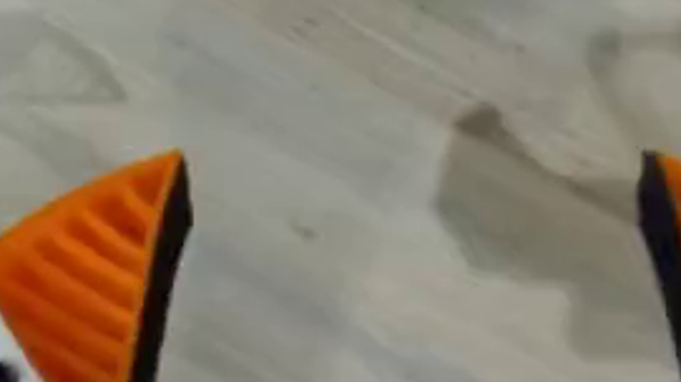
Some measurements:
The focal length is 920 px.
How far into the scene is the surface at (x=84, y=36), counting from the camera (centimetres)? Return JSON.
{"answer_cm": 44.8}
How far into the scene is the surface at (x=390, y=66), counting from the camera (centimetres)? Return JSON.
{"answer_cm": 40.1}
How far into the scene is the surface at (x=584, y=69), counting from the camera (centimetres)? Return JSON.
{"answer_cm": 37.4}
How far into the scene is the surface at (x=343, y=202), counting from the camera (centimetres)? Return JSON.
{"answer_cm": 41.7}
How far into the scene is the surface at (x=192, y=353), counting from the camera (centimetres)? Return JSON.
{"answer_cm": 45.2}
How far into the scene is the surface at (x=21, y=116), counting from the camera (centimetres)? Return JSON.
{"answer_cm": 46.6}
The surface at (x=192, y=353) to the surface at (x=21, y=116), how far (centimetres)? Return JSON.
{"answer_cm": 14.4}
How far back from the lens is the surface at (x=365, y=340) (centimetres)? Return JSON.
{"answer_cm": 42.3}
